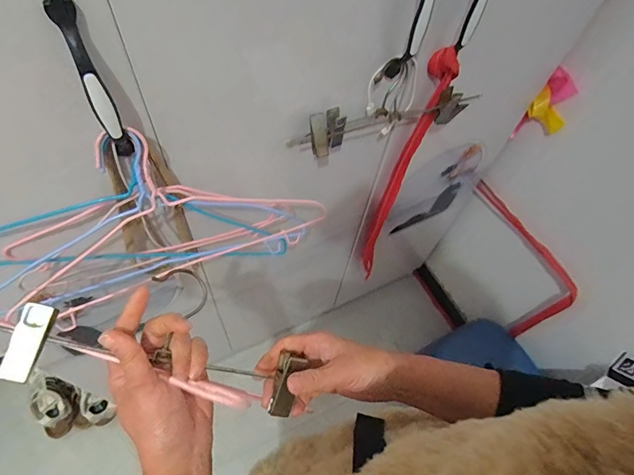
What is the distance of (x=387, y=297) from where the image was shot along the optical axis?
5.153 ft

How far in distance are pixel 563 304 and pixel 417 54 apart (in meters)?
0.796

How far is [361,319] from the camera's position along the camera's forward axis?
61.11 inches

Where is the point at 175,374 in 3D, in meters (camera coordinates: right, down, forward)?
(-0.120, 0.116, 0.330)

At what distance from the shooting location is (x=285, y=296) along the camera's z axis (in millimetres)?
1140

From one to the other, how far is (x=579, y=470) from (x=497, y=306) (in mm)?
1293

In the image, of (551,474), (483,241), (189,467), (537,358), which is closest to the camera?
(551,474)

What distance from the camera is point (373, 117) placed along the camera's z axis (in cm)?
62.7

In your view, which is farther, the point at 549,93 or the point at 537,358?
the point at 537,358

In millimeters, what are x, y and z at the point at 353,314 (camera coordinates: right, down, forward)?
(138, 296, 1539)

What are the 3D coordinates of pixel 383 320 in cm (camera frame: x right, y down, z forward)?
(25.6, 32.4, 157.3)

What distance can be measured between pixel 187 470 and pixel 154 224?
1.262 ft

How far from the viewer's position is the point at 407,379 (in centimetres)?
39.1

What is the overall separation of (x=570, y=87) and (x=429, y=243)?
68.6 cm

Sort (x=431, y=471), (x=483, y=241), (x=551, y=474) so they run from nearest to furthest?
(x=551, y=474) < (x=431, y=471) < (x=483, y=241)

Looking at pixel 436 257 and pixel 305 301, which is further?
pixel 436 257

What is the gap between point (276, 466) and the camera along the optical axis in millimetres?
431

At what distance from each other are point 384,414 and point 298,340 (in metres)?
0.148

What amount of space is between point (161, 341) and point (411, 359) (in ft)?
0.784

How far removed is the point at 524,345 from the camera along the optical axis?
118.7cm

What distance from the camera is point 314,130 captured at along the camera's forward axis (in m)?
0.576

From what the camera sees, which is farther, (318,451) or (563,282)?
(563,282)

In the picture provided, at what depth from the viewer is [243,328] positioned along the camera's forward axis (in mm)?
1147
